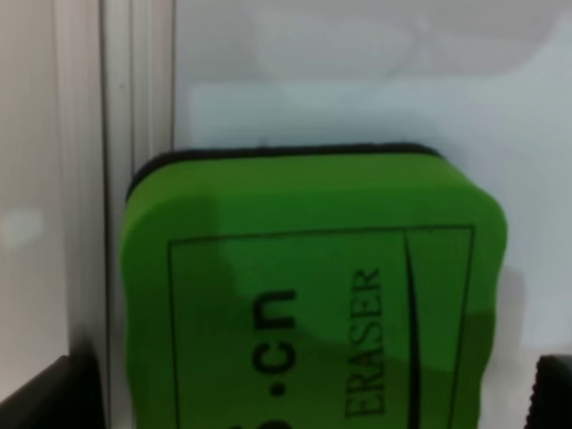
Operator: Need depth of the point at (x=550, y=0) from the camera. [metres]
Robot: roughly 0.106 metres
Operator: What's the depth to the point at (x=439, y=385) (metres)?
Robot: roughly 0.103 metres
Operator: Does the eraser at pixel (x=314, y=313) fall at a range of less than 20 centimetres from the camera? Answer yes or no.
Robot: yes
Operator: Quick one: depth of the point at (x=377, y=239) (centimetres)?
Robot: roughly 9.2 centimetres
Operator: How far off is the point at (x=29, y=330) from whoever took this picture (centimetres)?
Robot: roughly 11.6 centimetres
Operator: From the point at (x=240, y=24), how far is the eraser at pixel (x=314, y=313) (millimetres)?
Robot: roughly 44 millimetres
